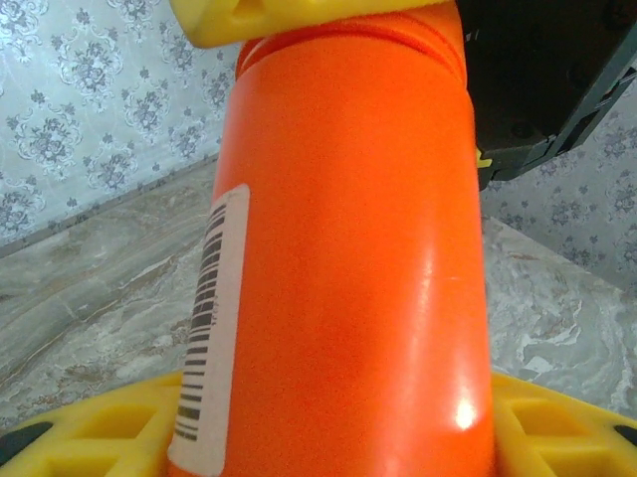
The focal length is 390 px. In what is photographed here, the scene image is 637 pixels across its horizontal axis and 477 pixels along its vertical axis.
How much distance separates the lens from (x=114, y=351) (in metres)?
0.356

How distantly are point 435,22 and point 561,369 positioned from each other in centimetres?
48.6

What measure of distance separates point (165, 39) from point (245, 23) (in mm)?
463

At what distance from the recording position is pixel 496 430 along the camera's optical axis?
6.1 cm

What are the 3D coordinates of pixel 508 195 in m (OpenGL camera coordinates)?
(0.316, 0.075, -0.665)

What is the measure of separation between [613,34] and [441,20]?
0.135ft

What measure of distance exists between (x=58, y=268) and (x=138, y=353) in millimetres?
140

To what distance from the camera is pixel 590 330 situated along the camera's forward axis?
49.1 centimetres

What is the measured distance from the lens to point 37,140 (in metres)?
0.390

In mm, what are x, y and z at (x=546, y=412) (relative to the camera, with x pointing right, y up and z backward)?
(39, -30, -67)

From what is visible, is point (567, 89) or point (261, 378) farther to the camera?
point (567, 89)

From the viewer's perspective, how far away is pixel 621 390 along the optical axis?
0.435 meters

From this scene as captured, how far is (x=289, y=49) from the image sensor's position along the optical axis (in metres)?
0.064

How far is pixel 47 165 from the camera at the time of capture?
16.18 inches

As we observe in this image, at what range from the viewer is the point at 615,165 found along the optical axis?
555 mm

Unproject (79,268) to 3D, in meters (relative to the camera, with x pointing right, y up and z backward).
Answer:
(-0.260, -0.032, -0.412)

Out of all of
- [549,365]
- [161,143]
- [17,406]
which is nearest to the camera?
[17,406]

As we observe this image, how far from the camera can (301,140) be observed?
59 millimetres

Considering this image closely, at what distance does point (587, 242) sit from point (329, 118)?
2.332ft

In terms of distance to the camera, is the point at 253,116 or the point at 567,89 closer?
the point at 253,116

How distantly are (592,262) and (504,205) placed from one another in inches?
6.56

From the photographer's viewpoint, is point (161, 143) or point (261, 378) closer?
point (261, 378)

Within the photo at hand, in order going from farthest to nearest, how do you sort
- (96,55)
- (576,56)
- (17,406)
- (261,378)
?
1. (96,55)
2. (17,406)
3. (576,56)
4. (261,378)
